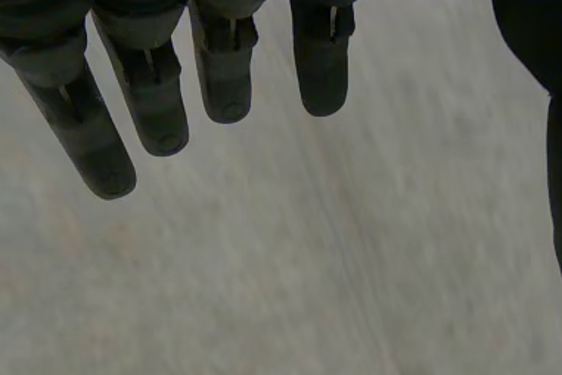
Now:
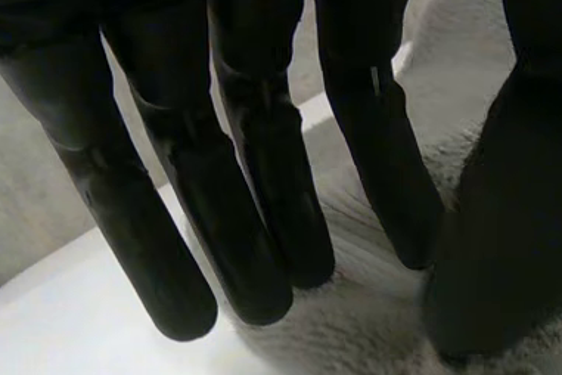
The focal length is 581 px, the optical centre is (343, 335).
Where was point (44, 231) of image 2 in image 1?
out of view
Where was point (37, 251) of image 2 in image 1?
out of view
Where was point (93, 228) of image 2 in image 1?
out of view
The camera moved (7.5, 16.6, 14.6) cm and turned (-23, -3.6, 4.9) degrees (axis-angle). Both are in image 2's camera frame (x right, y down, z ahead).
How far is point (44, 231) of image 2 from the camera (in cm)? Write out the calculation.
In image 1: out of view, so can't triangulate
Depth by eye ~ 65.3 cm
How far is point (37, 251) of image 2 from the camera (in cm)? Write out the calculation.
In image 1: out of view, so can't triangulate
Depth by eye ~ 65.9 cm
